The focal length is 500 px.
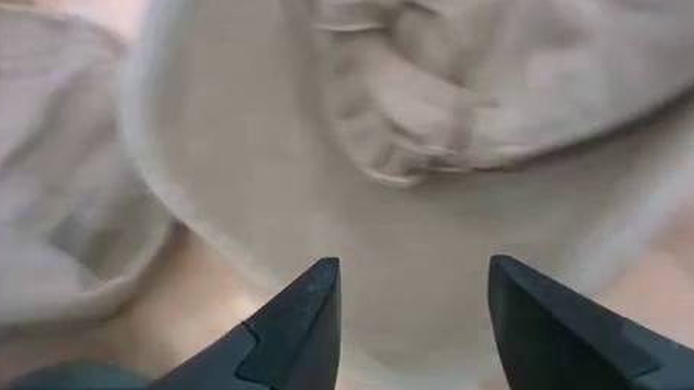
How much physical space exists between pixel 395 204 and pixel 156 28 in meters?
0.098

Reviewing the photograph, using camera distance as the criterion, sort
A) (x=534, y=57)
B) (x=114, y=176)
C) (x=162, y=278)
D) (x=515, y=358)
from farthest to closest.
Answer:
(x=114, y=176), (x=162, y=278), (x=534, y=57), (x=515, y=358)

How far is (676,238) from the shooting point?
0.139 metres

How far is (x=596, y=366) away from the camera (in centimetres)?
6.3

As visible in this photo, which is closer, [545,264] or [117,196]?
[545,264]

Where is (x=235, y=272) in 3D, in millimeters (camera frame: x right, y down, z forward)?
(-44, 31, 204)

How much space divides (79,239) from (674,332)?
244 mm

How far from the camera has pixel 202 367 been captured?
6.3cm

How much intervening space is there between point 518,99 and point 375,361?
10.1 cm

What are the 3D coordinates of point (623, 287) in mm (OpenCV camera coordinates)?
(82, 27, 143)

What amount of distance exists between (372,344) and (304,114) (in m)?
0.088

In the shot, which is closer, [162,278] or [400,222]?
[400,222]

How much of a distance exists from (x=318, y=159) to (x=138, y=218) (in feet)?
0.307

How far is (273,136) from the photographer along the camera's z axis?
19.0 cm

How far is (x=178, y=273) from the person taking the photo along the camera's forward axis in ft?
0.709

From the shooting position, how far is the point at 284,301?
0.275 feet

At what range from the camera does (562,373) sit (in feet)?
0.235

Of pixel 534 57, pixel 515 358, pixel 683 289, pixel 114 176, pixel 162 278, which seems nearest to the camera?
pixel 515 358

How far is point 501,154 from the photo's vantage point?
0.524 feet

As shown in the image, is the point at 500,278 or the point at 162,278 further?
the point at 162,278

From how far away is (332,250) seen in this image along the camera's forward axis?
187 mm

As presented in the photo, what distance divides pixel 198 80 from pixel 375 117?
62 millimetres

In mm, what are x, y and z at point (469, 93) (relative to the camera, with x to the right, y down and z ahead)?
(42, -35, 169)
